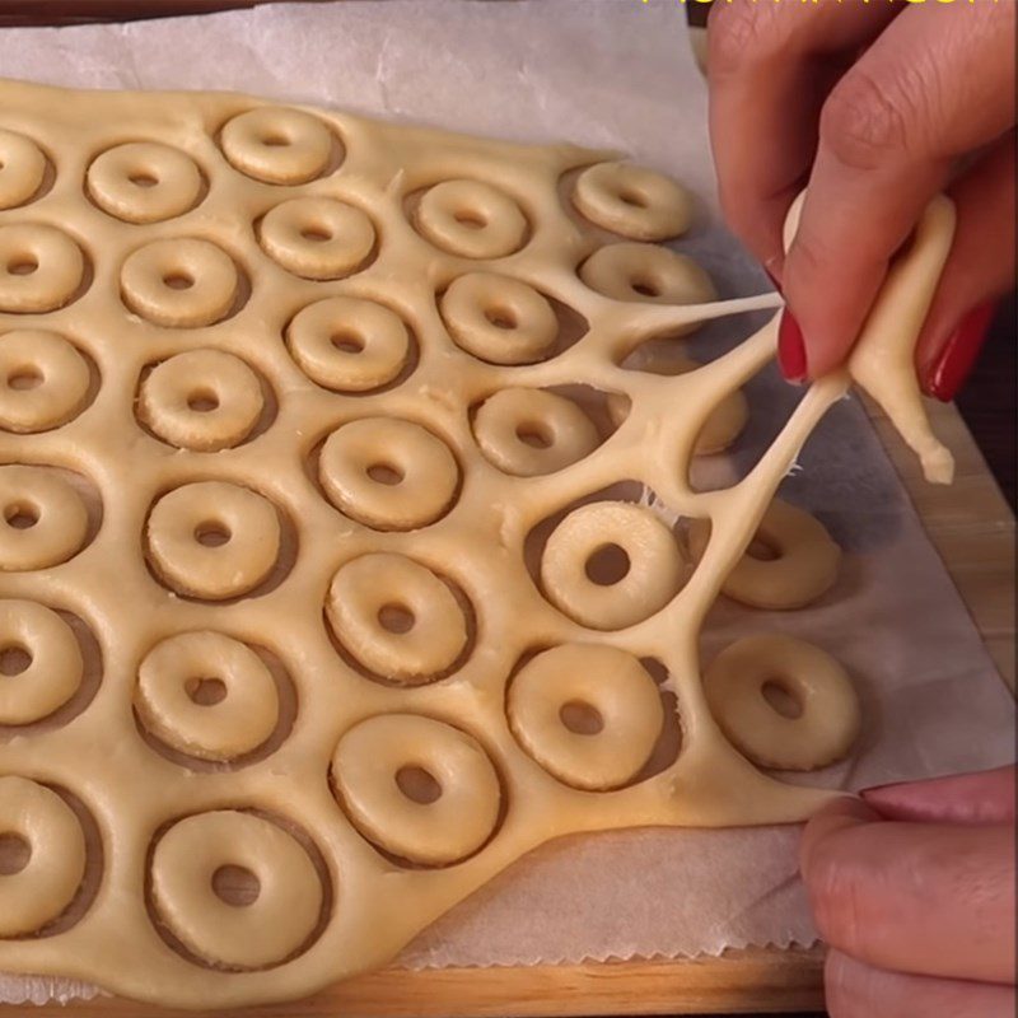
Going straight from the mini donut ring located at (404, 812) to the spot at pixel (176, 765) covers 0.043 meters.
The range from the camera to the mini donut ring located at (404, 812) is 0.375 meters.
Along the camera's viewing axis, the spot at pixel (540, 697) is 0.395 meters out.
Of the two, the spot at pixel (176, 765) and the spot at pixel (78, 241), the one nearest the camera is the spot at pixel (176, 765).
The range from the camera to the spot at pixel (771, 580) is 0.430 meters.
